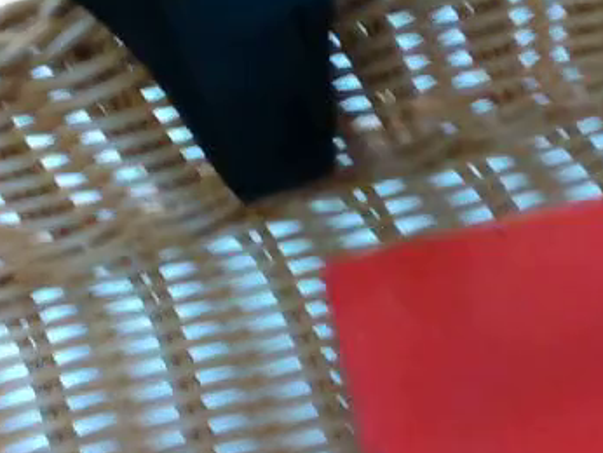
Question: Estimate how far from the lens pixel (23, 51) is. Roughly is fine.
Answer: I'd say 0.19 m.

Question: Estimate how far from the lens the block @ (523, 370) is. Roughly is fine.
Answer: I'd say 0.17 m.

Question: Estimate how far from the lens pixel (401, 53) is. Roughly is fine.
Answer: I'd say 0.22 m.

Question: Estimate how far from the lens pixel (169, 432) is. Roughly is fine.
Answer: I'd say 0.22 m.

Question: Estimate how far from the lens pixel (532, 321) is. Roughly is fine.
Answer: I'd say 0.17 m.

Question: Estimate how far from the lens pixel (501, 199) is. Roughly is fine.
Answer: I'd say 0.23 m.

